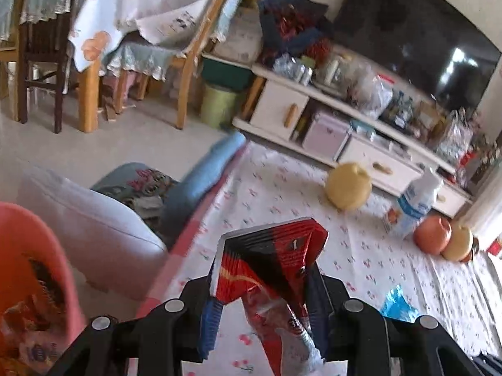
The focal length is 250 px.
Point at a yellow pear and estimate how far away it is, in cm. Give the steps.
Position in the image: (349, 186)
Endpoints: (331, 169), (365, 202)
Apparent size = sqrt((365 - 331)**2 + (202 - 169)**2) = 47 px
Actual size ~ 7.9 cm
Depth = focal length * actual size / apparent size = 250 * 7.9 / 47 = 42.0 cm
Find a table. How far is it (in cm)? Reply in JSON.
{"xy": [372, 267], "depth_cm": 33.2}
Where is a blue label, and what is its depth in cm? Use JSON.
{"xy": [412, 205], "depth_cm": 37.9}
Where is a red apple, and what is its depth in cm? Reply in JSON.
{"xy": [432, 234], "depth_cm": 39.2}
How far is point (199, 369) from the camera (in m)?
0.161
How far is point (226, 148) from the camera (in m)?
0.400
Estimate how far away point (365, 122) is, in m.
1.328
